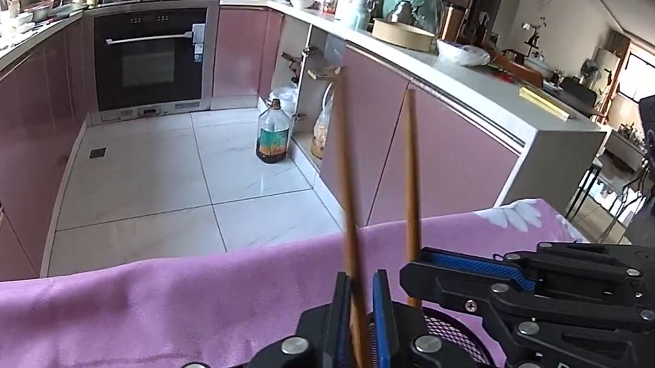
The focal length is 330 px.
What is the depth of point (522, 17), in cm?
356.1
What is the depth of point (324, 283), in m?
0.28
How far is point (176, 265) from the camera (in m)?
0.26
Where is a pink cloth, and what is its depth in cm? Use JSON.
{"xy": [118, 333], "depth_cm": 18.7}
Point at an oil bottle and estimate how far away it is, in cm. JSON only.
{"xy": [274, 132], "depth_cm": 161.4}
